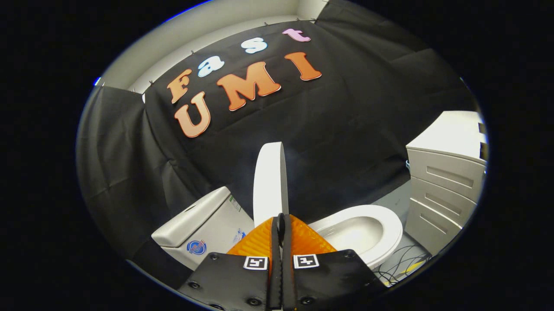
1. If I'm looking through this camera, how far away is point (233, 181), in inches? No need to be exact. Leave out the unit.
40
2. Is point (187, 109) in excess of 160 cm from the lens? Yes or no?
no
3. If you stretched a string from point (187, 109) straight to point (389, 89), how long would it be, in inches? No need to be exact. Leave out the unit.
67
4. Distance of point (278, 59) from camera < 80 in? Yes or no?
yes
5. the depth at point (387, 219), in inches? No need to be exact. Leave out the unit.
13
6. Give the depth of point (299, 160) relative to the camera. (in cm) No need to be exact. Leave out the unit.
96
